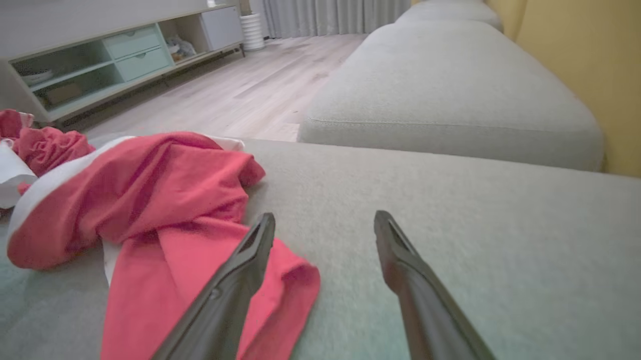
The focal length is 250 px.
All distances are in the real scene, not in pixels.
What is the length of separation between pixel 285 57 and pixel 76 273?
2.755 metres

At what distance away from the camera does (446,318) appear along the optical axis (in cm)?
6.2

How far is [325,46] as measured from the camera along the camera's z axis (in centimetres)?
265.1

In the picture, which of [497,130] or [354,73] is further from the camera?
[354,73]

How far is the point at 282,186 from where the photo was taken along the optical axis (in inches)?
10.27

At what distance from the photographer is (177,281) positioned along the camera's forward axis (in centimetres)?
15.9

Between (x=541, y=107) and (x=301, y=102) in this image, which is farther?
(x=301, y=102)

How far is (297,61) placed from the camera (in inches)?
90.79

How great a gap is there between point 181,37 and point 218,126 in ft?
5.557

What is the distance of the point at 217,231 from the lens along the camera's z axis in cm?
19.0

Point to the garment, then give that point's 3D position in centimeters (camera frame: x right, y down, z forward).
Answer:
[165,199], at (-12.1, 0.0, 19.0)

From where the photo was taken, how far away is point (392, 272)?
0.273 feet

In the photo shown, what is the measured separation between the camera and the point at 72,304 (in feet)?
0.593

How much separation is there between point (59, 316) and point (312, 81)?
1868 mm

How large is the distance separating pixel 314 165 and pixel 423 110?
0.911 ft

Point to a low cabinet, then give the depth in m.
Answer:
[100,55], 1.612 m

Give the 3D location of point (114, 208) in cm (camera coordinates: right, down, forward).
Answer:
(-15.7, 0.6, 18.3)

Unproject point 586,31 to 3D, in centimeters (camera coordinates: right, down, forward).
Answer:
(59.9, -38.2, 51.0)

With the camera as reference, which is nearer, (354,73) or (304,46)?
(354,73)
